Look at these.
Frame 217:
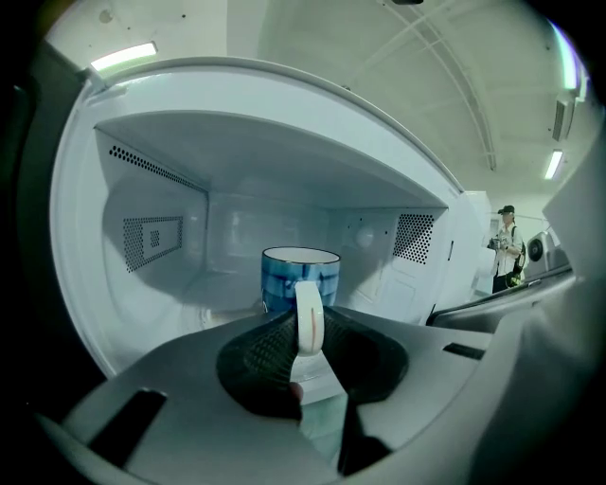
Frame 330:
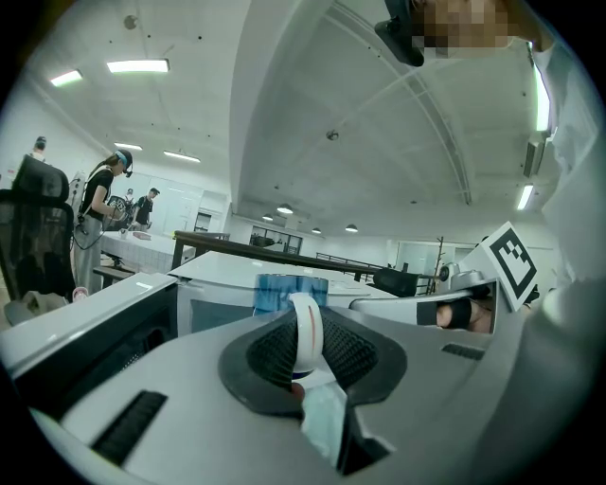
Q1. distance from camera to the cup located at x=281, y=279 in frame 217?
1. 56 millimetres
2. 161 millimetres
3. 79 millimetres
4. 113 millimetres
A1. 4.

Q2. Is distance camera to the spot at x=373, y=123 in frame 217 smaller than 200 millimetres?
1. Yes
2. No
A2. 1.

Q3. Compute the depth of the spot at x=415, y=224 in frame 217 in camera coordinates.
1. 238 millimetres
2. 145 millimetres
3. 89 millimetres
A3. 2.

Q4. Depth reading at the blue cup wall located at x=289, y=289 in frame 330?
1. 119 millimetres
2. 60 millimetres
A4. 1.

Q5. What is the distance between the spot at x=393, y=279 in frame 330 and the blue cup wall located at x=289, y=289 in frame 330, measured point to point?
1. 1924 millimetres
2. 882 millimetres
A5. 2.

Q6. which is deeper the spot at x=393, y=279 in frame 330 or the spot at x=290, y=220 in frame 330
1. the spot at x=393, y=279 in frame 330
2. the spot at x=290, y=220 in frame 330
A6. 2.

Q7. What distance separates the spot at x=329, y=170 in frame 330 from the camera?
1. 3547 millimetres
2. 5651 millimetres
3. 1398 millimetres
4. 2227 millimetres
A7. 1.

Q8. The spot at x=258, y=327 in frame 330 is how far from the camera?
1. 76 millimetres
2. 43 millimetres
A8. 1.

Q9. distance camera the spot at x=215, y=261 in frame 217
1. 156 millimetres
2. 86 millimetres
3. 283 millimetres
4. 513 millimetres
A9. 3.

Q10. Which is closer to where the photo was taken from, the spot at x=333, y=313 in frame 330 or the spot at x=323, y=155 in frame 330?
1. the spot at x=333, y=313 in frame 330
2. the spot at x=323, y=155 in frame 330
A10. 1.

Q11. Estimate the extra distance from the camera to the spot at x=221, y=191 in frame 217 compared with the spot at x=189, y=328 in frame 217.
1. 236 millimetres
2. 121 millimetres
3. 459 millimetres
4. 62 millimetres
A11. 2.

